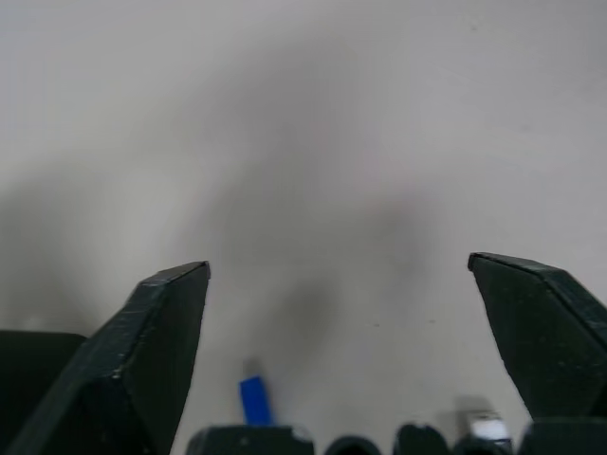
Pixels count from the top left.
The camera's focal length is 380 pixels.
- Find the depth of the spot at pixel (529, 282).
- 7.8 cm
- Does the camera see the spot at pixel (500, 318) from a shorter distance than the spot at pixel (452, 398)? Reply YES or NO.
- YES
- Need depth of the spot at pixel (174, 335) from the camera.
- 7.3 cm
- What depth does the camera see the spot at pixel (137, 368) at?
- 6.0 cm
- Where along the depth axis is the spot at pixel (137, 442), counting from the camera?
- 6.1 cm
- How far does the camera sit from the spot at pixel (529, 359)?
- 7.8 cm
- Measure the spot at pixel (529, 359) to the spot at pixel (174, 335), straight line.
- 7.3 cm
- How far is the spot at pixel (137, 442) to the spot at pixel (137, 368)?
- 1.3 cm
